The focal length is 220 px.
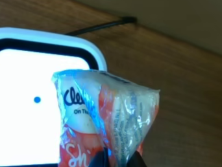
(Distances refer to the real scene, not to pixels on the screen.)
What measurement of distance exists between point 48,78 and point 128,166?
0.092m

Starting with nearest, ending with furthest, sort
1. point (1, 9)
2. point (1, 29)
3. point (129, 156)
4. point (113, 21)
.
point (129, 156) → point (1, 29) → point (1, 9) → point (113, 21)

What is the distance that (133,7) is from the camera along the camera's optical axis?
263 millimetres

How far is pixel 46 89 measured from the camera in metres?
0.152

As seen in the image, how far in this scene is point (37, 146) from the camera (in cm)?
15.0

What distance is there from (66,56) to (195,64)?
0.224 meters

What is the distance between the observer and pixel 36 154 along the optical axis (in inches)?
5.88

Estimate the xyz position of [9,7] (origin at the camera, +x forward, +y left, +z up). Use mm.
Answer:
(237, 107, 81)

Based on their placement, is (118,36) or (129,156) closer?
(129,156)

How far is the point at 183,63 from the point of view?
311 millimetres

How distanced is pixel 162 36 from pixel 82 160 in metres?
0.245

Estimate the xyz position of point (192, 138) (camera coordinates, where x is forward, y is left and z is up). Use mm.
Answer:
(282, -105, -70)

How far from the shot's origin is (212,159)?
28.6 centimetres

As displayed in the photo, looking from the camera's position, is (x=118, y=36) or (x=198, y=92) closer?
(x=118, y=36)

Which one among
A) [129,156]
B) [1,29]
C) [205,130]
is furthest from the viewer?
[205,130]

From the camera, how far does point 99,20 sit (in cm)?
27.3

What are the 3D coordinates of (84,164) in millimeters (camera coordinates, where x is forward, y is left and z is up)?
(100, 12, -36)

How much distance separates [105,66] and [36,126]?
0.063 m

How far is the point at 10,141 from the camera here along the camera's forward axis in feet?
0.472

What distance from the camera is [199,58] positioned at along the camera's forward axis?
12.79 inches

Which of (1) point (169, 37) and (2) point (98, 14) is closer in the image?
(2) point (98, 14)

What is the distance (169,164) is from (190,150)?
0.037 meters

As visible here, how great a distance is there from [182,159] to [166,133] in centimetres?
3.8
